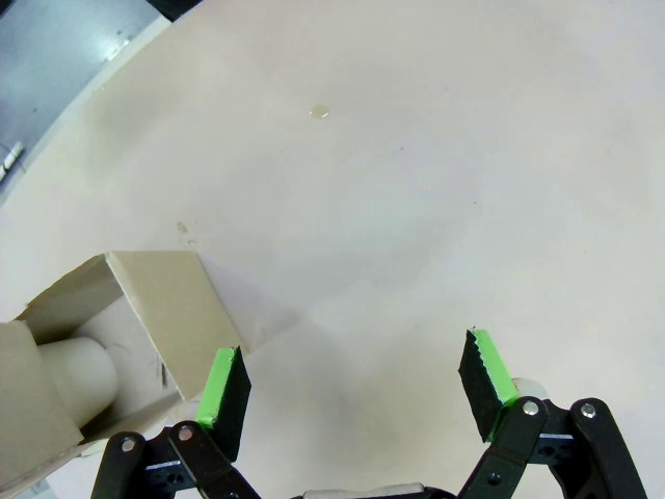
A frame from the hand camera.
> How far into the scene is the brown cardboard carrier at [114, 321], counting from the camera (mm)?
263 mm
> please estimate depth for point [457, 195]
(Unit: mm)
232 mm
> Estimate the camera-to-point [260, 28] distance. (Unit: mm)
258 mm
